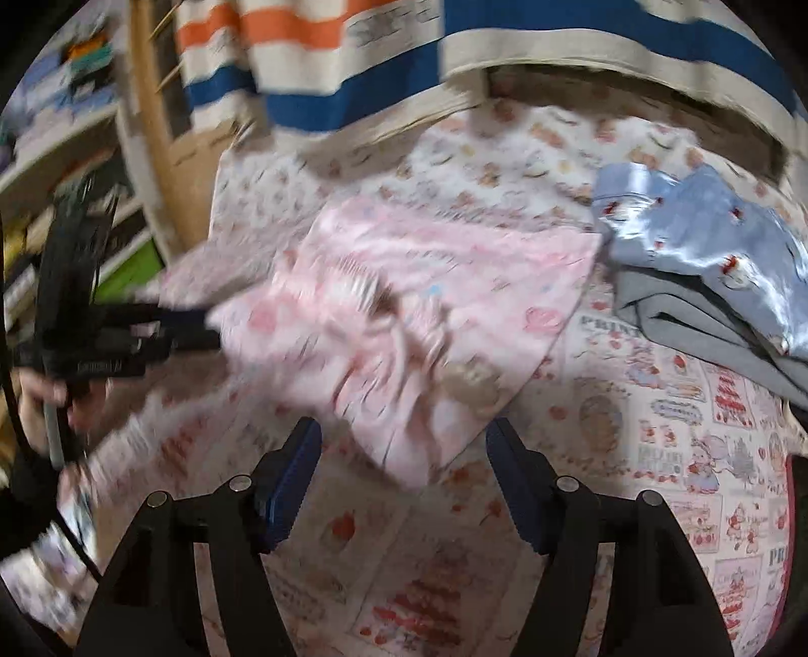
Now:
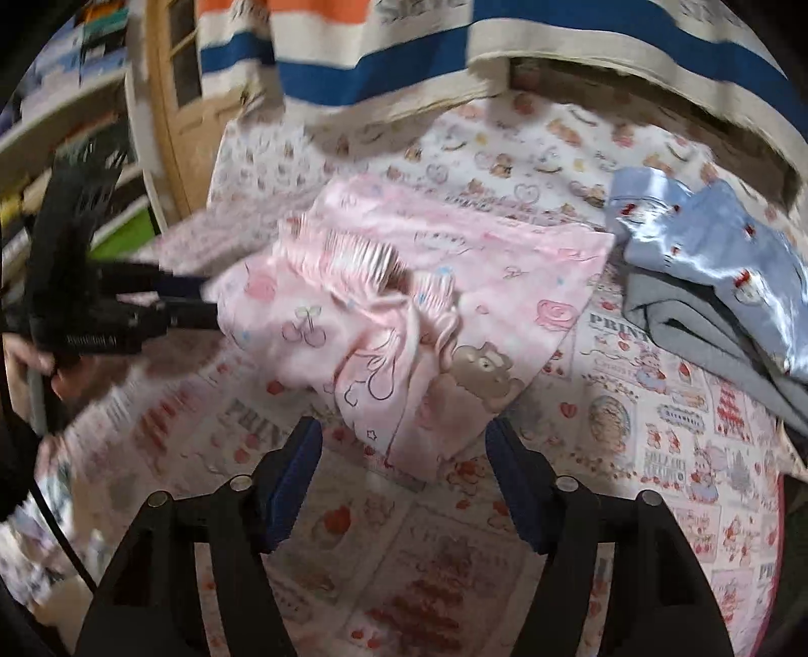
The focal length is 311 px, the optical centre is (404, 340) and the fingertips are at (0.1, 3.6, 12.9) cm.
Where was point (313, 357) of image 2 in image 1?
[314, 381]
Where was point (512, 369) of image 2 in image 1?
[500, 378]
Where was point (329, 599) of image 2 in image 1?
[338, 600]
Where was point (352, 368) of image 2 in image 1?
[349, 389]
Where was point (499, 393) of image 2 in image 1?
[488, 403]
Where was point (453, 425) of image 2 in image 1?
[444, 436]
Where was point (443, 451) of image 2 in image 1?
[436, 459]
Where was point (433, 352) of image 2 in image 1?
[421, 369]
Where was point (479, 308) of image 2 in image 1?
[468, 322]
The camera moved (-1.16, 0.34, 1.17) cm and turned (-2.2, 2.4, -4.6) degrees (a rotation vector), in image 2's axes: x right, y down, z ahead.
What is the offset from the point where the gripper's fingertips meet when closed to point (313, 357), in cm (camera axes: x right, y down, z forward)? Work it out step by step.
In image 1: (314, 381)
Lens distortion: small
Without the rotation = (314, 381) rotated by (2.2, -2.4, 4.6) degrees = (298, 361)
Shift in x = 298 - 313 = -15 px
Pixels from centre = 298 - 404 = -106 px
Depth = (focal length · move right - pixels from centre · move ahead) / shift = (311 · (-1.16) - (-106) · 1.17) / (-15) = (-360.76 - (-124.02)) / (-15) = -236.74 / (-15) = 15.8 cm
Right of the camera ≈ -4.8 cm
Down from the camera ≈ 0.8 cm
From the fingertips = (right, down, depth) - fingertips = (-4.8, 0.8, 15.8) - (0.1, 3.6, 12.9) = (-4.9, -2.8, 2.9) cm
Is that point where the fingertips would close? no
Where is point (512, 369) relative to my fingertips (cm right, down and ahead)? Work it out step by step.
In image 1: (500, 378)
Lens distortion: small
Without the rotation = (500, 378) rotated by (2.2, -2.4, 4.6) degrees = (483, 372)
Shift in x = 483 - 512 = -29 px
Pixels from centre = 483 - 404 = 79 px
Depth = (focal length · move right - pixels from centre · move ahead) / shift = (311 · (-1.16) - 79 · 1.17) / (-29) = (-360.76 - 92.43) / (-29) = -453.19 / (-29) = 15.6 cm
Right of the camera ≈ 5.7 cm
Down from the camera ≈ 1.5 cm
From the fingertips = (right, down, depth) - fingertips = (5.7, 1.5, 15.6) - (0.1, 3.6, 12.9) = (5.6, -2.1, 2.7) cm
Is that point where the fingertips would close? no
